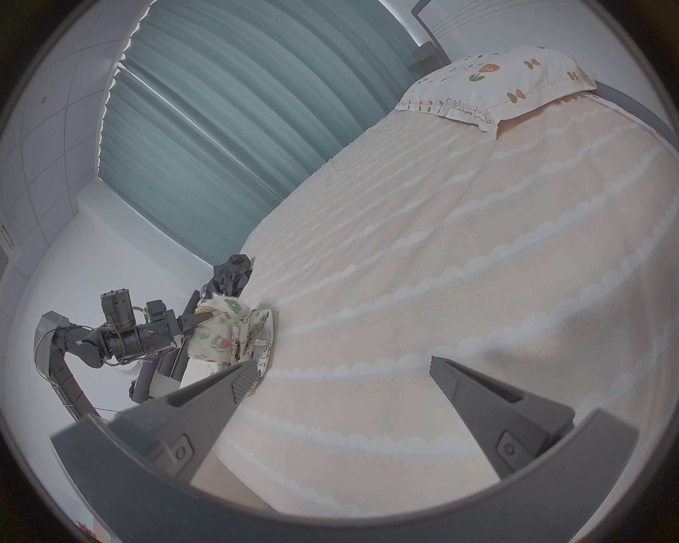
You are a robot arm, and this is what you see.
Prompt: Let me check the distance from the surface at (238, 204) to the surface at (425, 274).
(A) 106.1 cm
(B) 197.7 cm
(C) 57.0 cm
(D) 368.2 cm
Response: (B) 197.7 cm

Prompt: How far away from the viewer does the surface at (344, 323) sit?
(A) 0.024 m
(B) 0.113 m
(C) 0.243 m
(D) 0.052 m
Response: (C) 0.243 m

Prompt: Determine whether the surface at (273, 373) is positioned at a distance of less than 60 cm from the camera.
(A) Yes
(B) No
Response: (A) Yes

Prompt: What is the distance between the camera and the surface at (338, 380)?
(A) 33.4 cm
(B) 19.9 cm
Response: (B) 19.9 cm

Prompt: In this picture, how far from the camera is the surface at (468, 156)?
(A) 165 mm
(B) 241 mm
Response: (B) 241 mm

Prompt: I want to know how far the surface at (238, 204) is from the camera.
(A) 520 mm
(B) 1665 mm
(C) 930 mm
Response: (B) 1665 mm

